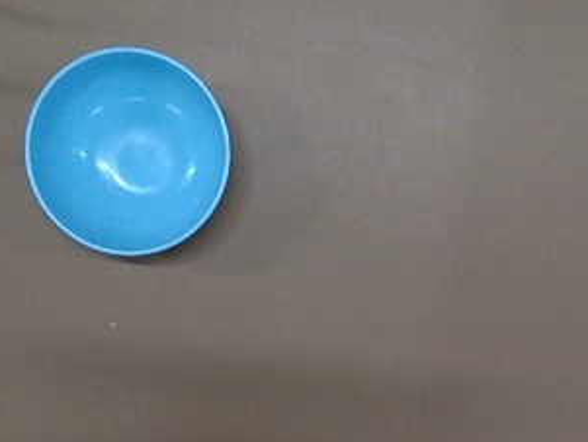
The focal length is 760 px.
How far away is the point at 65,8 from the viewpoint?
55.7cm

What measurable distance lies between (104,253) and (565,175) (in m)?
0.342

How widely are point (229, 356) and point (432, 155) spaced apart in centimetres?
21.0

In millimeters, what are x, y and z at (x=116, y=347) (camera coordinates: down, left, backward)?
(94, 132, -559)

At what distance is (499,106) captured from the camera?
0.553m

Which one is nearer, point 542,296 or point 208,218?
point 208,218

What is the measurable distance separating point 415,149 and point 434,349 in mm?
147

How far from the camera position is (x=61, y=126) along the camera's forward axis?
1.706 feet

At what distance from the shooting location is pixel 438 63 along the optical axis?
55.3cm

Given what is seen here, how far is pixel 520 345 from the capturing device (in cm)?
55.5

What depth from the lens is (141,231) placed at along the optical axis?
1.753ft

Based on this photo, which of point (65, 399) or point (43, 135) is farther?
point (65, 399)

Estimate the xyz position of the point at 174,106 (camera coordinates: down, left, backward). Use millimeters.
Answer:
(-78, 82, -535)

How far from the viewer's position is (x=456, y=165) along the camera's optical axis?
554 millimetres

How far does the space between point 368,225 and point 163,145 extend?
0.515ft

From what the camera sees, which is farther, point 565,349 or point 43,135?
point 565,349

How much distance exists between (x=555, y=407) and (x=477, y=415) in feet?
0.195

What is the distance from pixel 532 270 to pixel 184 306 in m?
0.258

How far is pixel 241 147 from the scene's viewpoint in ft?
1.824

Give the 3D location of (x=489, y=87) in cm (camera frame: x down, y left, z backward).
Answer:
(-9.5, -14.1, -55.3)

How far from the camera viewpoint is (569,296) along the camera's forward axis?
0.554m
